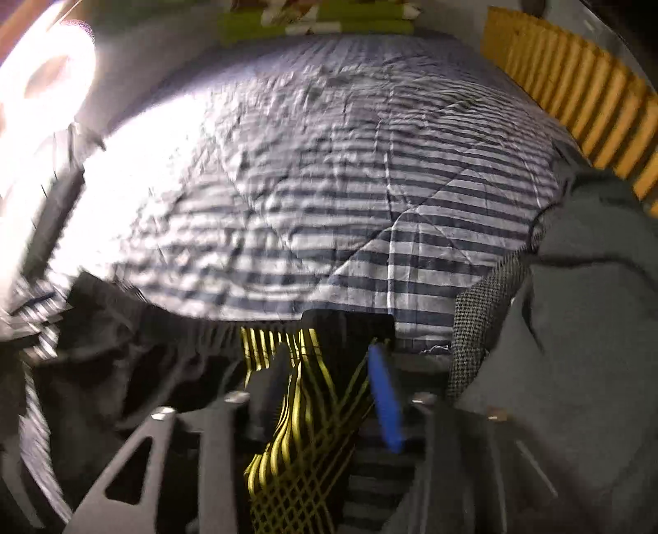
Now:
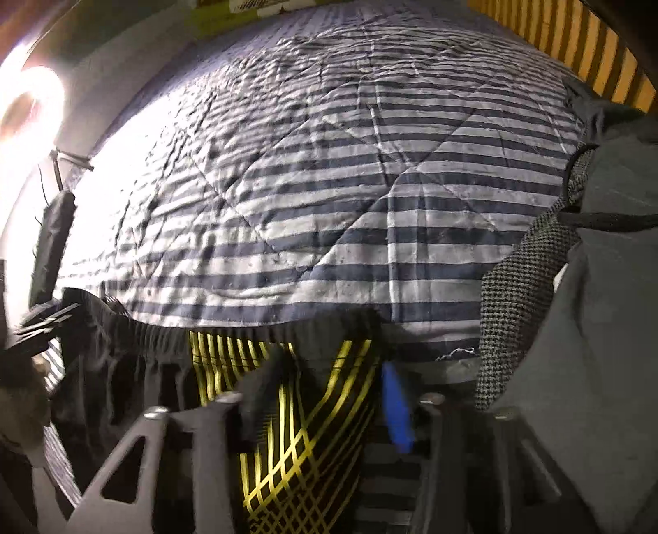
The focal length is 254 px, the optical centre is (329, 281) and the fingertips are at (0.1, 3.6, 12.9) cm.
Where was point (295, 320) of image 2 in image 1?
[312, 315]
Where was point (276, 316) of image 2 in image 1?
[295, 310]
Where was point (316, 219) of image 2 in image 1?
[335, 238]
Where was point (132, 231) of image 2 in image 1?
[153, 219]
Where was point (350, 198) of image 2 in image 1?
[362, 226]
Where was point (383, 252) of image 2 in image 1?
[384, 270]
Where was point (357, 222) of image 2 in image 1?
[366, 245]
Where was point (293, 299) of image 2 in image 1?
[312, 297]
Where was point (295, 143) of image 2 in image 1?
[320, 173]
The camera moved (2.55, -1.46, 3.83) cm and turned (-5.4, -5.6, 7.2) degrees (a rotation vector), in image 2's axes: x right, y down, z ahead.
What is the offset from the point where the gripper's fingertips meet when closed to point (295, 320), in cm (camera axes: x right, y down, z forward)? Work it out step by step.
Match in image 1: (312, 315)
Lens distortion: small
Corrected for the turn = (312, 315) rotated by (5.4, 5.6, -7.2) degrees = (340, 291)
Disparity in x = 340 - 295 = 45 px
Pixels from centre = 340 - 329 = 11 px
Depth = (focal length · move right - pixels from centre · move ahead) / disparity = (254 · 2.55 - 11 · 3.83) / 45 = (647.7 - 42.13) / 45 = 605.57 / 45 = 13.5 cm
Right of the camera = (x - centre x) · depth / focal length = (295 - 329) · 13.5 / 254 = -1.8 cm
Down from the camera = (y - centre y) · depth / focal length = (320 - 281) · 13.5 / 254 = 2.1 cm
From the fingertips = (right, down, depth) - fingertips = (-1.8, 2.1, 13.5) - (0.1, 3.6, 12.9) = (-1.9, -1.5, 0.6) cm
Is that point where the fingertips would close? maybe
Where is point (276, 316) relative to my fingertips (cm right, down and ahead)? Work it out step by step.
Match in image 1: (295, 310)
Lens distortion: small
Corrected for the turn = (295, 310) rotated by (5.4, 5.6, -7.2) degrees = (322, 288)
Disparity in x = 322 - 276 = 46 px
Pixels from centre = 322 - 329 = -7 px
Depth = (focal length · move right - pixels from centre · move ahead) / disparity = (254 · 2.55 - (-7) · 3.83) / 46 = (647.7 - (-26.81)) / 46 = 674.51 / 46 = 14.7 cm
Right of the camera = (x - centre x) · depth / focal length = (276 - 329) · 14.7 / 254 = -3.1 cm
Down from the camera = (y - centre y) · depth / focal length = (316 - 281) · 14.7 / 254 = 2.0 cm
From the fingertips = (right, down, depth) - fingertips = (-3.1, 2.0, 14.7) - (0.1, 3.6, 12.9) = (-3.2, -1.6, 1.8) cm
Is that point where the fingertips would close? no
